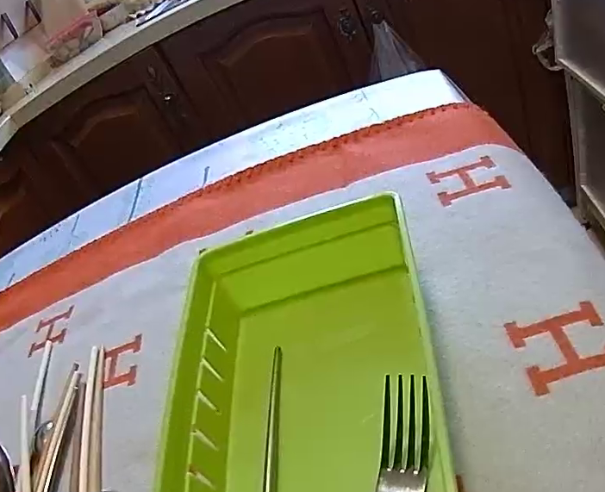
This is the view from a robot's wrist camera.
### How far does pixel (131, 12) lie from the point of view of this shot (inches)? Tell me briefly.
Depth: 52.3 inches.

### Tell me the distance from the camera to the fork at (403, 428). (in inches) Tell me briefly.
8.3 inches or so.

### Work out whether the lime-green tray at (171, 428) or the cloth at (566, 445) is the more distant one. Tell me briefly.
The lime-green tray.

